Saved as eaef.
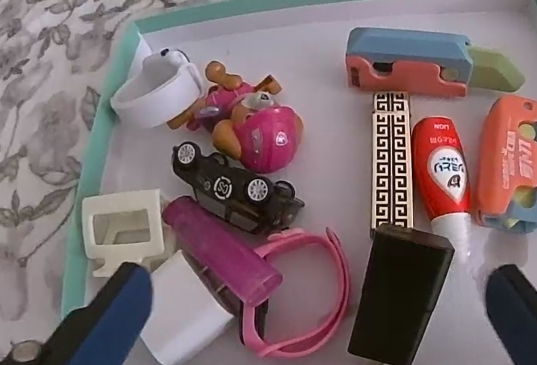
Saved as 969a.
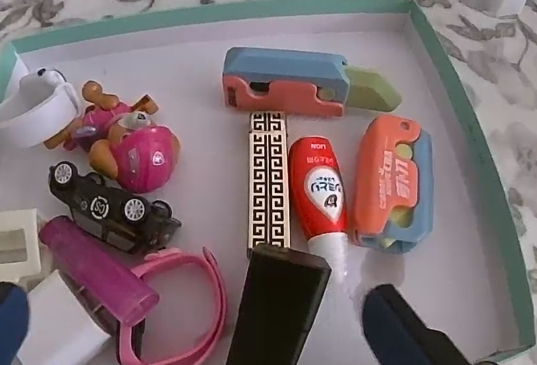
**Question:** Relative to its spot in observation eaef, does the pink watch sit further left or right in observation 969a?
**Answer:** left

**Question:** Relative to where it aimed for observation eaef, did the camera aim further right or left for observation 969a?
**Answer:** right

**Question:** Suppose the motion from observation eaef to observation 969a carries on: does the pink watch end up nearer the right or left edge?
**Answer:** left

